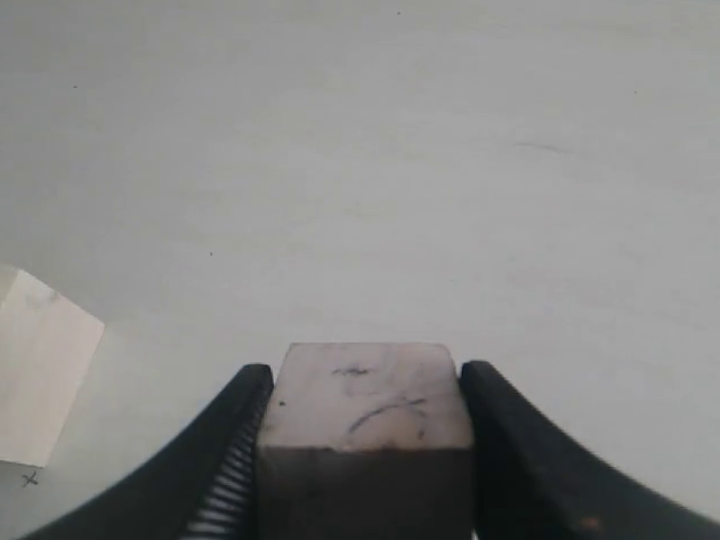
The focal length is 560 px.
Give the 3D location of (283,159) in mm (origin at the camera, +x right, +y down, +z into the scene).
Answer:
(-50, -73, 367)

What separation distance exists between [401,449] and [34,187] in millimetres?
374

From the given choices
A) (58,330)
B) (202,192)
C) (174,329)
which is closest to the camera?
(58,330)

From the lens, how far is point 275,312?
32.5 centimetres

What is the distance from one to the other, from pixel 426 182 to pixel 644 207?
0.127m

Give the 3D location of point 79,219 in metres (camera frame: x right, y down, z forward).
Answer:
(-0.180, -0.032, 0.362)

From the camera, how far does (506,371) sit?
298 mm

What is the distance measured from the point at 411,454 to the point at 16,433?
0.865 feet

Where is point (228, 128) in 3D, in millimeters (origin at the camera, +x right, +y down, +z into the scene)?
(-89, -97, 381)

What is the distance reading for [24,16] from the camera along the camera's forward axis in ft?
1.454

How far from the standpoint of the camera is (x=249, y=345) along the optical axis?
0.318 metres

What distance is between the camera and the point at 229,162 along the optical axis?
1.214 feet

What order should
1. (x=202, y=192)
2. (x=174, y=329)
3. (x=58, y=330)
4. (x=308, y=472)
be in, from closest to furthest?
(x=308, y=472)
(x=58, y=330)
(x=174, y=329)
(x=202, y=192)

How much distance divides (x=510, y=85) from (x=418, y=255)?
0.140m

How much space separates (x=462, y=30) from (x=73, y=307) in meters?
0.311

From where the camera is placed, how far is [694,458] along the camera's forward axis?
273 millimetres

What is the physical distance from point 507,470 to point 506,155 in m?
0.295

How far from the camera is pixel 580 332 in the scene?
30.3 centimetres

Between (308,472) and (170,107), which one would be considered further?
(170,107)

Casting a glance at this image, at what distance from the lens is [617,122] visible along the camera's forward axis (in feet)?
1.162

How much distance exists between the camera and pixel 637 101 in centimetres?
36.0

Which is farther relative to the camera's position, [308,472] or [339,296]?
[339,296]

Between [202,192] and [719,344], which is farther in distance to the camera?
[202,192]
